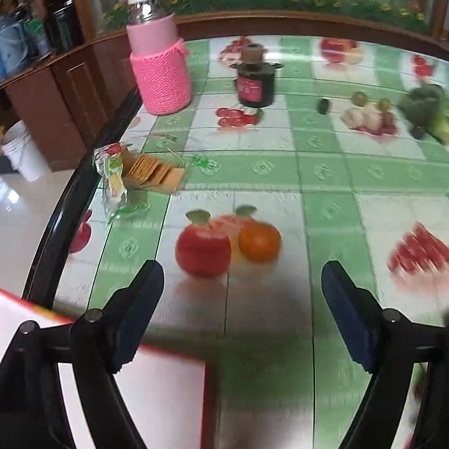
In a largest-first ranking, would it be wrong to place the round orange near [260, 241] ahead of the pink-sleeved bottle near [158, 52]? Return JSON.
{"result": "yes"}

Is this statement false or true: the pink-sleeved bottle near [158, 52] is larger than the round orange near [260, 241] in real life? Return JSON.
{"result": "true"}

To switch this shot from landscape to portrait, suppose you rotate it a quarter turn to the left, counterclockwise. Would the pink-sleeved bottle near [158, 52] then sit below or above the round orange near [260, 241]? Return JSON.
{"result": "below"}

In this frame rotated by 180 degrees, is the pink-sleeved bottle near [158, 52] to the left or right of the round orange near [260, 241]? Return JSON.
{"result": "right"}

